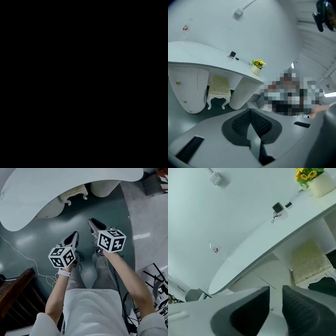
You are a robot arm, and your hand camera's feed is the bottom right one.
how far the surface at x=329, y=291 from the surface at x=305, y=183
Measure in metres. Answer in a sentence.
In the real scene, the surface at x=329, y=291 and the surface at x=305, y=183 are separated by 0.859 m, point to point.

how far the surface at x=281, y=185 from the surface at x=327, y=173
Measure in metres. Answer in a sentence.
In the real scene, the surface at x=281, y=185 and the surface at x=327, y=173 are separated by 0.424 m, point to point.

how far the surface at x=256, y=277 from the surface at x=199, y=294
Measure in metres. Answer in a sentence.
In the real scene, the surface at x=256, y=277 and the surface at x=199, y=294 are separated by 1.949 m, point to point.

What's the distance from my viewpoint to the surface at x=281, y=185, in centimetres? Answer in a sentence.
From the viewpoint of this photo, the surface at x=281, y=185 is 56.3 cm away.

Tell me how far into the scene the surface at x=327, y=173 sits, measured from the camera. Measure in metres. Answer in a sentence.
Seen from the camera, the surface at x=327, y=173 lies at a depth of 0.197 m.

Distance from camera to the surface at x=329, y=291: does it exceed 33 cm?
yes

